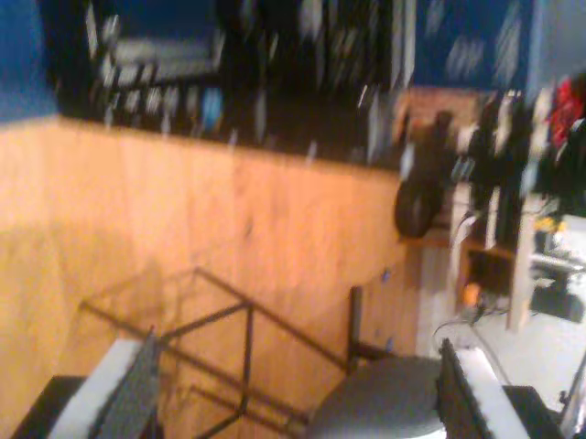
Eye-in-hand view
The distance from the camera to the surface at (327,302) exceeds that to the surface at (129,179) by 87 cm.
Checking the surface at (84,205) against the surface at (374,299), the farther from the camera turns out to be the surface at (374,299).
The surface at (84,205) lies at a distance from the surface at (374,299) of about 150 cm.
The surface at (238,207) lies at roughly 136 cm from the camera.
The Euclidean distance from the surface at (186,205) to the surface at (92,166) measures 28 cm.
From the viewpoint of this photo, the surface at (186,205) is 120 cm away.
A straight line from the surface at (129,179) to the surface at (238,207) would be 36 cm long.
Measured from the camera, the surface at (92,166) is 96 cm away.
